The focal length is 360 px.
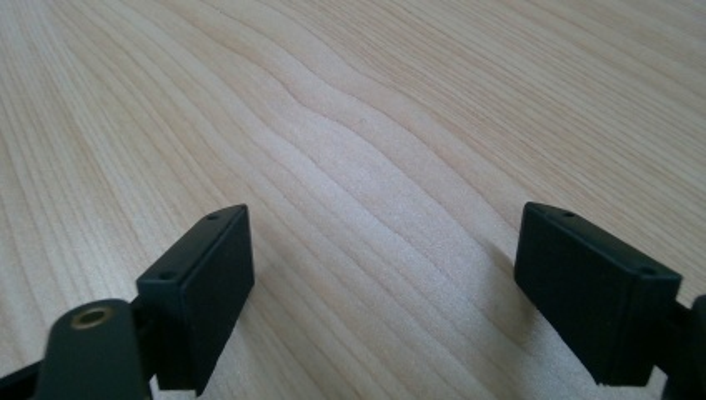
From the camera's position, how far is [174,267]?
0.061 meters

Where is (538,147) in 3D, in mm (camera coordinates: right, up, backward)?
(65, 18, -126)

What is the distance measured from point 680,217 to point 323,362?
11.8cm

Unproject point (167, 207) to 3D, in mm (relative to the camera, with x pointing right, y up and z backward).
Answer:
(-58, -2, -114)

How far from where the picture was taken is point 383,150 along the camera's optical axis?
12.5cm

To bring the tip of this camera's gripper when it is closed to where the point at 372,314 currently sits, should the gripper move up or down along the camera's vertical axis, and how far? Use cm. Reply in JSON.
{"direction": "down", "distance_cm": 2.5}

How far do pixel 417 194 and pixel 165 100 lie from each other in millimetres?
100

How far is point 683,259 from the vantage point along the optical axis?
0.106m

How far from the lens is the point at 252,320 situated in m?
0.098

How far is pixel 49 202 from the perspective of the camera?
0.376 ft

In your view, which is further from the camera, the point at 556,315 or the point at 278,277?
the point at 278,277

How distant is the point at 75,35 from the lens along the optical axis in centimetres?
15.5

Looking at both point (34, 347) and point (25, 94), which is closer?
point (34, 347)

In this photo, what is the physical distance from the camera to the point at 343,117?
0.132m

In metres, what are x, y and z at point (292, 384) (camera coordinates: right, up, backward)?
(-0.015, -0.046, -0.090)

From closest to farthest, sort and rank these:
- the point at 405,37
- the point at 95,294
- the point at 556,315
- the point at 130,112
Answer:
1. the point at 556,315
2. the point at 95,294
3. the point at 130,112
4. the point at 405,37

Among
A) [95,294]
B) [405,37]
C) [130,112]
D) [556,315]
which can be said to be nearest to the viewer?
[556,315]

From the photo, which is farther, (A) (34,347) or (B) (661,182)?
(B) (661,182)

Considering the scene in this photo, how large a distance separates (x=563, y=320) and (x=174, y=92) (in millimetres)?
144

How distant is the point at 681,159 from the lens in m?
0.124

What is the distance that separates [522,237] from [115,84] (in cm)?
15.3

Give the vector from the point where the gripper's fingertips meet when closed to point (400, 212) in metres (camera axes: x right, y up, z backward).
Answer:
(0.006, 0.003, -0.001)

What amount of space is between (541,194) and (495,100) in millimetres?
41

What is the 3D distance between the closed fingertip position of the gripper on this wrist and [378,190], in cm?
1.1

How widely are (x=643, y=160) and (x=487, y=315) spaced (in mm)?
82

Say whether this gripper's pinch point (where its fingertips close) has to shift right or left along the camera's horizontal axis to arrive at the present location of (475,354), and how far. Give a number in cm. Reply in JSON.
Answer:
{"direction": "right", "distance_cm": 2.3}

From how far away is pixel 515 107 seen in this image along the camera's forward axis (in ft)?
0.444
